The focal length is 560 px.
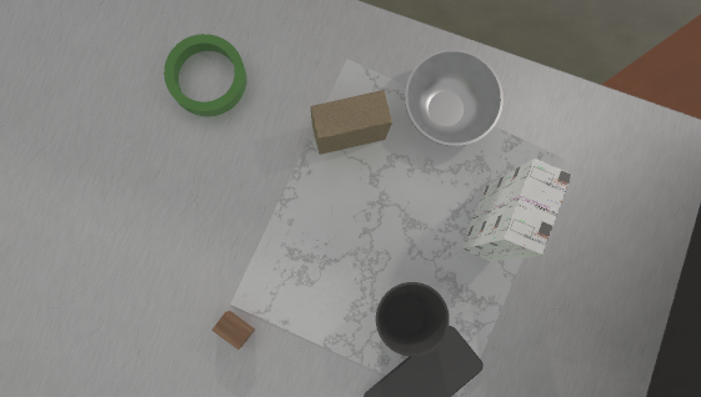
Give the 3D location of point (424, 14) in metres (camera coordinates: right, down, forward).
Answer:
(0.163, -0.403, 1.267)

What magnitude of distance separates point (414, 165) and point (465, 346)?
240mm

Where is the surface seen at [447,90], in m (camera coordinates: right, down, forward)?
(0.129, -0.141, 0.749)

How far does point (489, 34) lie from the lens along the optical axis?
1.255 meters

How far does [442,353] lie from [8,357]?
21.17 inches

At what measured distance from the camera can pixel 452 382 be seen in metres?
0.690

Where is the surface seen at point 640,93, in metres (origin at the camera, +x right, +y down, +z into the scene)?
(0.747, -0.269, 1.467)

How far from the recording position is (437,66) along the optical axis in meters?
0.731

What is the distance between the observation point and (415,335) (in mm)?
695

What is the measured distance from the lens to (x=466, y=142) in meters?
0.691

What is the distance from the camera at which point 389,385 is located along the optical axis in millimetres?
687

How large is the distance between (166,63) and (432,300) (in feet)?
1.452

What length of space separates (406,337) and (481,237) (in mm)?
161

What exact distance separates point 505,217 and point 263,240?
305mm

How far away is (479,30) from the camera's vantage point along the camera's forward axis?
1.254m

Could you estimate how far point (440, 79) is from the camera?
0.745 meters

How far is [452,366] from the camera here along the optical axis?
0.693 metres
